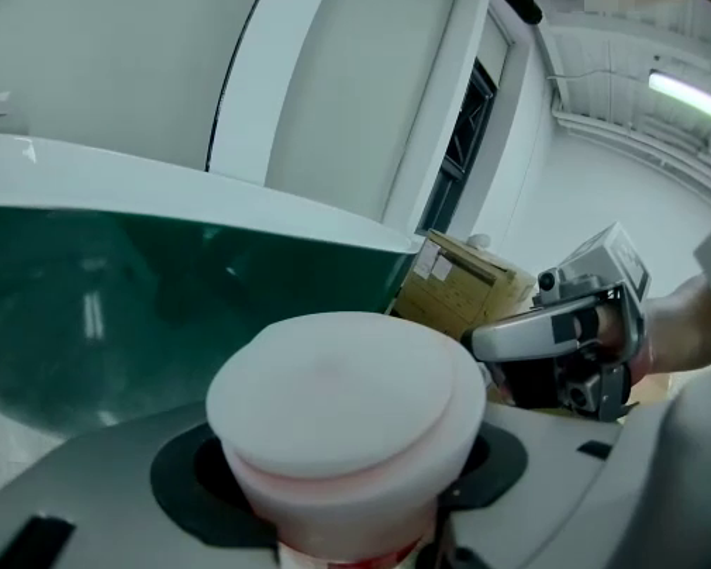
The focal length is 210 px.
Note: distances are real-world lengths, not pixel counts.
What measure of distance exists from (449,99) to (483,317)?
1.15m

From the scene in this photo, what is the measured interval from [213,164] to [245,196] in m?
0.17

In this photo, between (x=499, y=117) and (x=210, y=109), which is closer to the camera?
(x=210, y=109)

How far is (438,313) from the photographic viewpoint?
0.95m

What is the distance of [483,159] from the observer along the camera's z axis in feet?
4.98

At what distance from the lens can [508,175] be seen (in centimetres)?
159.5

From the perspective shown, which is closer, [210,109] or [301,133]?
[210,109]

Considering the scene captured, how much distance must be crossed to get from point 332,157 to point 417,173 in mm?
498

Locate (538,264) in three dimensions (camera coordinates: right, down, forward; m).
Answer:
(2.284, -0.249, 2.222)

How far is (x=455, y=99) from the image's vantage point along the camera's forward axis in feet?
2.97

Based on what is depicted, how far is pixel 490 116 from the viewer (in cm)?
138.2

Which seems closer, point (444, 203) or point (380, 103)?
point (380, 103)

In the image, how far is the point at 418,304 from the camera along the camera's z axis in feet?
3.45

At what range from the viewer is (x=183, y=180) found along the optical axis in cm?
47.3

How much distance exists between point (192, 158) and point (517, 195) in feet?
8.76

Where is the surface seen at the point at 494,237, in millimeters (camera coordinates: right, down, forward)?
(1455, -486, 1998)

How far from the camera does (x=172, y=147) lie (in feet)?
1.75

